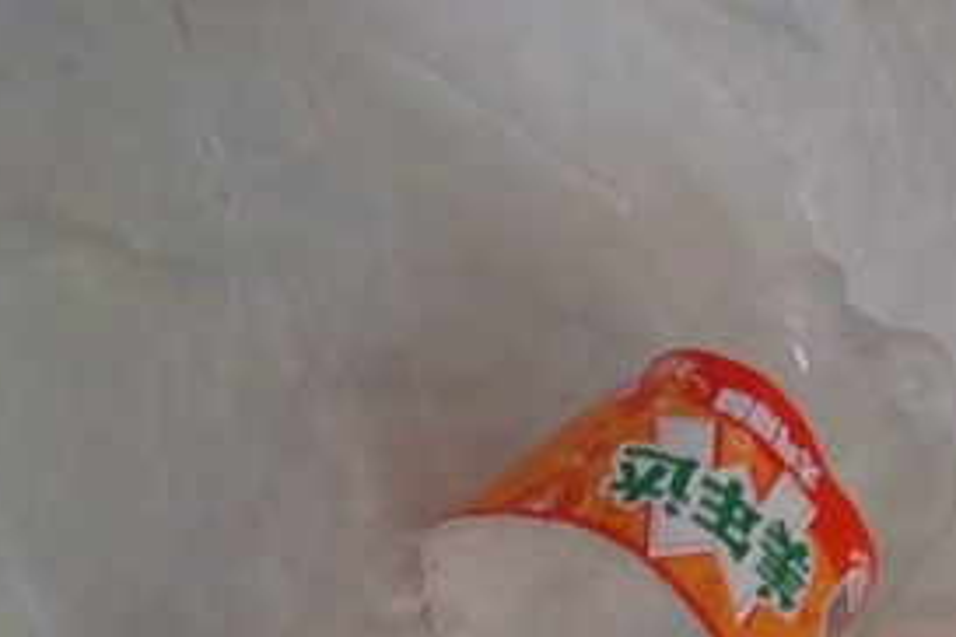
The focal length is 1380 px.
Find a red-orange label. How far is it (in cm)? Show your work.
Position in the image: (695, 467)
Edge pixels: (577, 419), (844, 617)
Size in the image = sqrt((844 - 577)^2 + (617 - 419)^2) = 332 px
Real size: about 4.9 cm
Depth = focal length * real size / size in the image = 1380 * 4.9 / 332 = 20.4 cm
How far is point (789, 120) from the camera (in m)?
0.31
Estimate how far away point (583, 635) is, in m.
0.18
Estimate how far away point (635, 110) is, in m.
0.28
